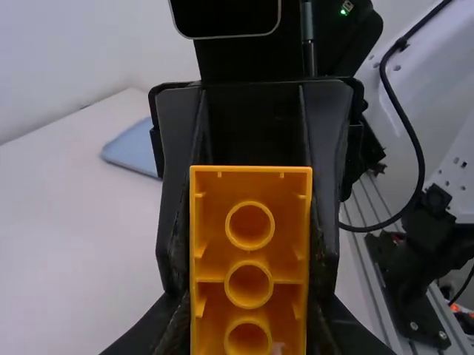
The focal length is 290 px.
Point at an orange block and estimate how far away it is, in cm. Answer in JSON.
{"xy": [249, 212], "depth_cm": 7.6}
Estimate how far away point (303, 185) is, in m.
0.075
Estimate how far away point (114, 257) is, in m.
0.384
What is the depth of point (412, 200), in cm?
40.0
